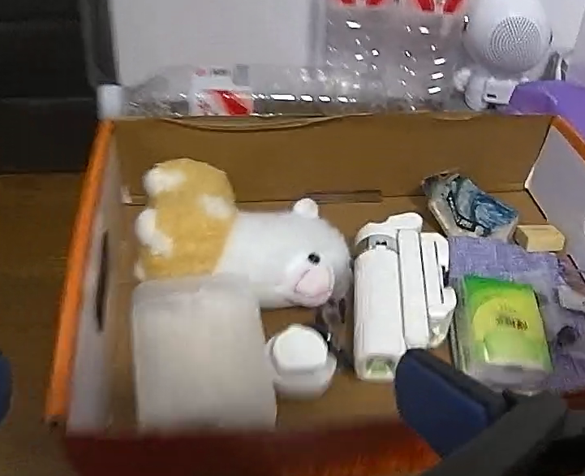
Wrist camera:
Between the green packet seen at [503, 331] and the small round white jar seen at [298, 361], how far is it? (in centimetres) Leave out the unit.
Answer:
11.4
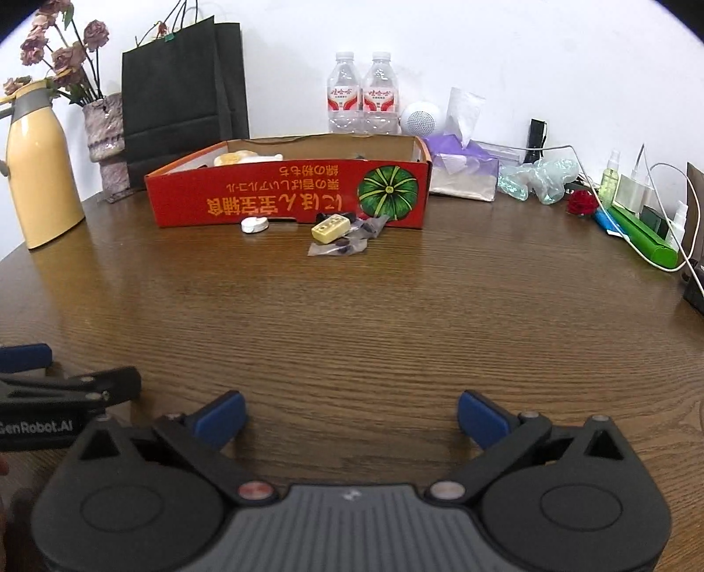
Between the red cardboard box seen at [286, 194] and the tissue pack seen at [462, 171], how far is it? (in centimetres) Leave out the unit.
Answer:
23.3
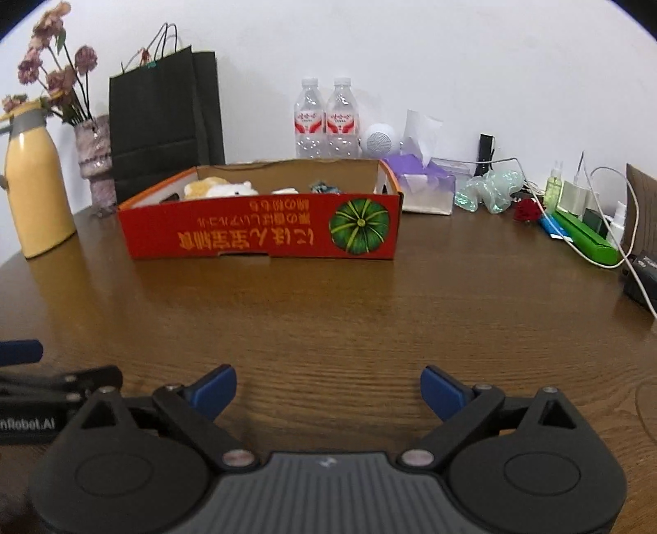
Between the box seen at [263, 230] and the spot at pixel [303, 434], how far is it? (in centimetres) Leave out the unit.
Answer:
20.6
